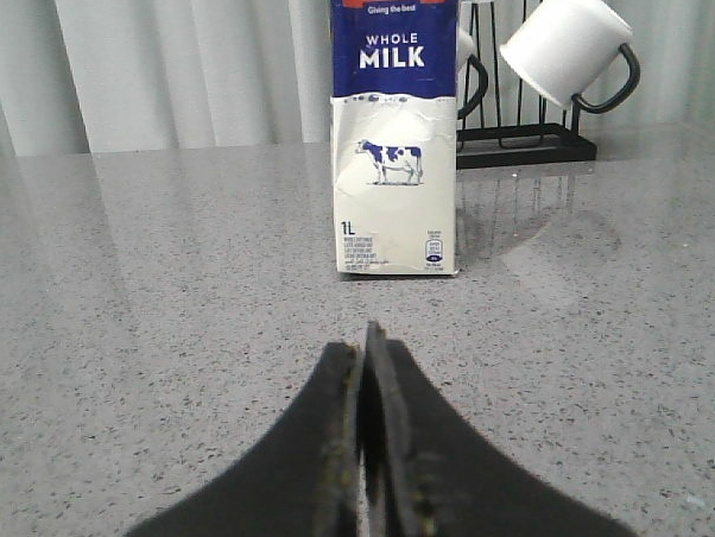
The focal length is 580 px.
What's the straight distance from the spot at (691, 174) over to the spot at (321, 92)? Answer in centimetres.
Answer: 43.8 centimetres
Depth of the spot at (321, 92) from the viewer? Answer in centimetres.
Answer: 74.8 centimetres
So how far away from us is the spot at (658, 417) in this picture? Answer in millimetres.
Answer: 237 millimetres
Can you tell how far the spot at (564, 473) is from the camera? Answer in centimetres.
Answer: 21.5 centimetres
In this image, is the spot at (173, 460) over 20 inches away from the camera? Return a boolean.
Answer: False
